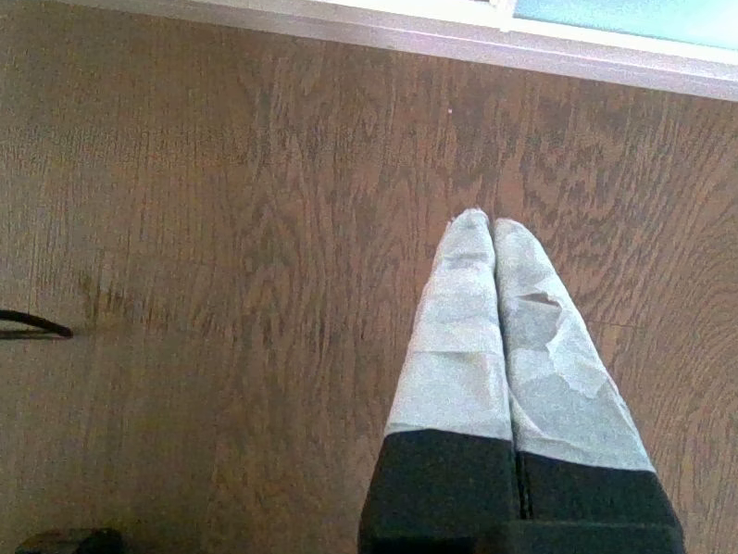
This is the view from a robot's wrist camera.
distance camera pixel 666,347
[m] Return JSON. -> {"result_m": 0.544}
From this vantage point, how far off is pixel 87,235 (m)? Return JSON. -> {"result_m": 0.597}
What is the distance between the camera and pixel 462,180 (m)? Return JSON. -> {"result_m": 0.550}
